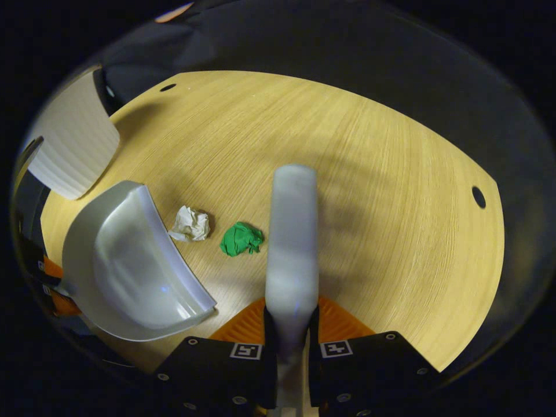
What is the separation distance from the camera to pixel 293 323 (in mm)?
100

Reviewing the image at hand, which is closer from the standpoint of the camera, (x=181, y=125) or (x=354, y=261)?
(x=354, y=261)

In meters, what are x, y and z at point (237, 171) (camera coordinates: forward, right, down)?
(0.218, -0.049, -0.052)

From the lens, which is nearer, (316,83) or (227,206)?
(227,206)

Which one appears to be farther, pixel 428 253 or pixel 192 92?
pixel 192 92

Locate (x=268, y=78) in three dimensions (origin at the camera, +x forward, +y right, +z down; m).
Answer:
(0.329, -0.026, -0.343)

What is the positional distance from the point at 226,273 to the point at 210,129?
23.4 centimetres

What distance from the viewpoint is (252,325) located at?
9.2 centimetres

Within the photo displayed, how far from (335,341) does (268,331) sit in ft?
0.137

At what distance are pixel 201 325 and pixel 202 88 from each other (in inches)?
19.60

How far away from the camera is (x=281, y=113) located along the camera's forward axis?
0.266m

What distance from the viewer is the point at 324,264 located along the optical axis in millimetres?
173

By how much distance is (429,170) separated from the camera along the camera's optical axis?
22.4 centimetres

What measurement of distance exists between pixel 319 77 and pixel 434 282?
0.461m

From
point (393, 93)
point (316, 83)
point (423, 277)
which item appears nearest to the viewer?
point (423, 277)

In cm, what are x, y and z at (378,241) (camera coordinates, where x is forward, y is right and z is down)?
(18.1, 11.1, 4.1)

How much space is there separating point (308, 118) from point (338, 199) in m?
0.164

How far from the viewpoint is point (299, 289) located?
0.106 metres

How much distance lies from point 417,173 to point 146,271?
400mm

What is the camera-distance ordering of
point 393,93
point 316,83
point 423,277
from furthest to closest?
point 316,83 → point 393,93 → point 423,277

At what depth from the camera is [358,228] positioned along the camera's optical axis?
188mm

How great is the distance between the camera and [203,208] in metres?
0.197

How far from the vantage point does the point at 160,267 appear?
168mm
